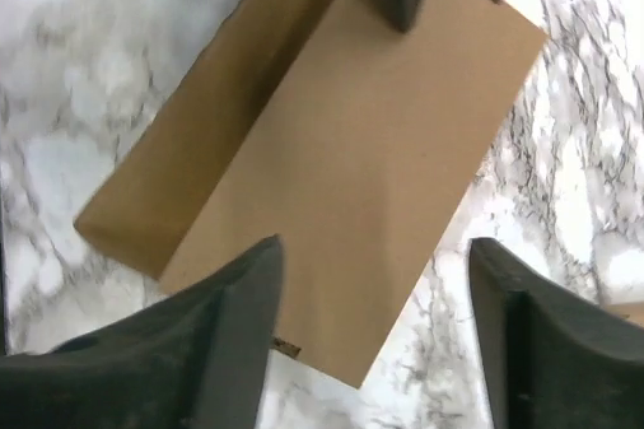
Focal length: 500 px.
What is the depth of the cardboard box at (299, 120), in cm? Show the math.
Physical span: about 12.4 cm
Edge pixels: (199, 58), (451, 214)
Span in the image = sqrt((451 - 199)^2 + (214 - 58)^2) = 296 px
Distance from the camera = focal length * physical span / span in the image = 500 * 12.4 / 296 = 20.9 cm
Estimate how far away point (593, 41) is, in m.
0.303
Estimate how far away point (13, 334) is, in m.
0.217
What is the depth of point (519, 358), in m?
0.091
